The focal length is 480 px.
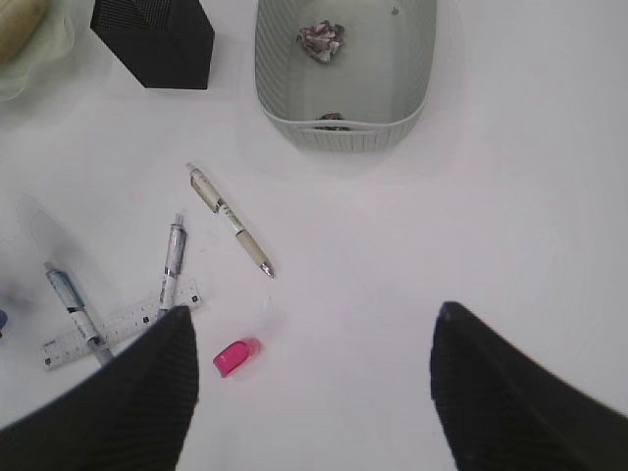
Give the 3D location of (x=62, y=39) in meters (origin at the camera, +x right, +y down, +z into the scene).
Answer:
(-0.285, -0.200, 0.547)

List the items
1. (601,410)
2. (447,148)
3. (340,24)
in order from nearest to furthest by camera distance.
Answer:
(601,410) → (447,148) → (340,24)

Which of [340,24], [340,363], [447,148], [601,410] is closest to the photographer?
[601,410]

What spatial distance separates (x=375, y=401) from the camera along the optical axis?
430 mm

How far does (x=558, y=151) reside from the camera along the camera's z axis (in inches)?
18.33

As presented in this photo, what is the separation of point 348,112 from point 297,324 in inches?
8.64

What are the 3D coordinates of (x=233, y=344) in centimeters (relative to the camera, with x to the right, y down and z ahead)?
(-7.2, 11.1, 42.0)

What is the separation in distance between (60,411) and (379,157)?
431 millimetres

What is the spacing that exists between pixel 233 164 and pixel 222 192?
3.2cm

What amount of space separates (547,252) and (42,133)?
1.743 feet

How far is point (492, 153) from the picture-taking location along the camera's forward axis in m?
0.472

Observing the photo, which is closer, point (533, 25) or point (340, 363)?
point (340, 363)

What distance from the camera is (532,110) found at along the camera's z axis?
478 mm

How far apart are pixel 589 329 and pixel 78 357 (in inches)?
18.41

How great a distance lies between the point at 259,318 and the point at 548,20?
0.420m

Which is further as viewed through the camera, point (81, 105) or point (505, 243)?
point (81, 105)

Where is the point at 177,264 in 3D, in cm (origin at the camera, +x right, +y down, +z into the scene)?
(-13.6, 4.7, 47.3)

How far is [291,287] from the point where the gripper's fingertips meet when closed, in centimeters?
34.4

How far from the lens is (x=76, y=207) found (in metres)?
0.505

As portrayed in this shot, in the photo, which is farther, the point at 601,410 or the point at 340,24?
the point at 340,24

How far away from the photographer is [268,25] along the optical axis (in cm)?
45.5

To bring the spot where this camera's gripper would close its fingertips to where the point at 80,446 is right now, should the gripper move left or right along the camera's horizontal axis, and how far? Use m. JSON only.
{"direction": "left", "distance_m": 0.030}

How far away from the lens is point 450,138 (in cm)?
48.0

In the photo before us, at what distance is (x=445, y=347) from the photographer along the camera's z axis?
0.108 metres

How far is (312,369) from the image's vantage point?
442mm

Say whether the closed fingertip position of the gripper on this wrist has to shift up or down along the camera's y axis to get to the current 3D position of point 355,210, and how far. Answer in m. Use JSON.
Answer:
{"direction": "up", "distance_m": 0.032}

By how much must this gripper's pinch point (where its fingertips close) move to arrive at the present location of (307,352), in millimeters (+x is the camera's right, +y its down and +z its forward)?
(-6, 100, 325)
